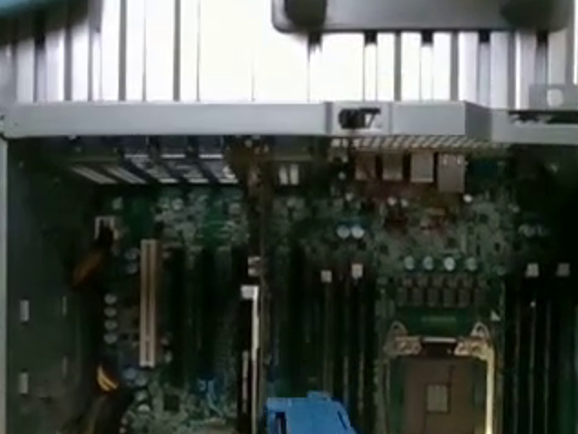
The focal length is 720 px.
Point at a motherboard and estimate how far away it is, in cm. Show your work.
Position in the image: (398, 285)
Edge pixels: (99, 384), (572, 389)
Size in pixels = sqrt((572 - 99)^2 + (389 - 384)^2) = 473 px
Actual size: about 31.7 cm
Depth = focal length * actual size / size in pixels = 720 * 31.7 / 473 = 48.3 cm
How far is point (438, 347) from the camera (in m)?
0.49
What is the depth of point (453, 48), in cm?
50.3
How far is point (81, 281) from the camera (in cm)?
44.1
